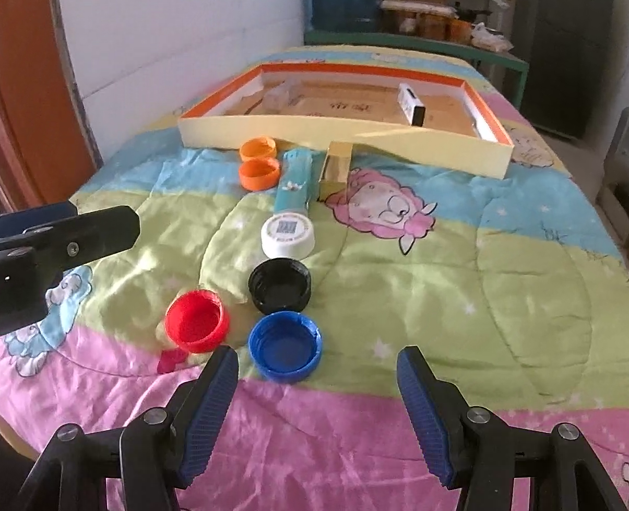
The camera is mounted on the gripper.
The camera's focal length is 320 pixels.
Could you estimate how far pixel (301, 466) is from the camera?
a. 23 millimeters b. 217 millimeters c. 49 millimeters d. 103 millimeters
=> d
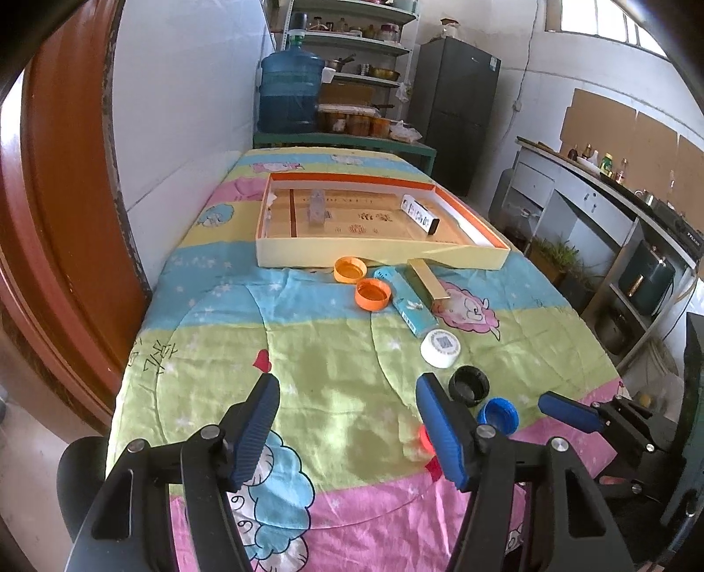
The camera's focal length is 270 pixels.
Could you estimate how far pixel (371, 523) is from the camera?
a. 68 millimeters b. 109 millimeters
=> b
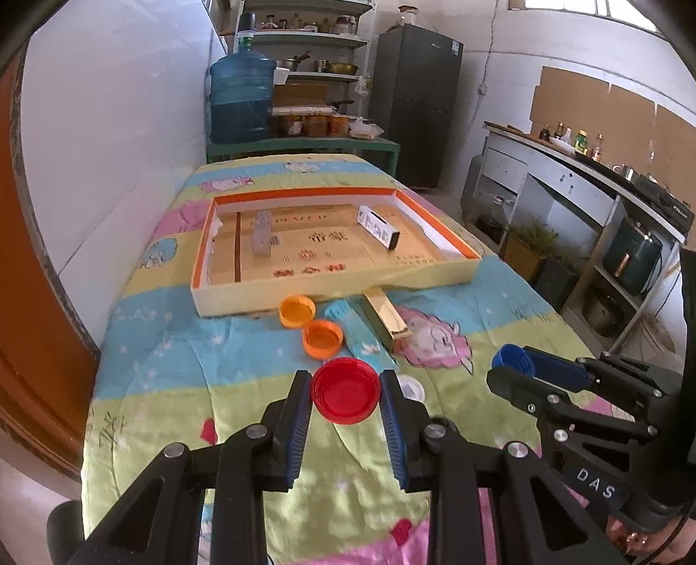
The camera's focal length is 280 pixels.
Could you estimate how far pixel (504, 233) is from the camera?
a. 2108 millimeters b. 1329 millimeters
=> b
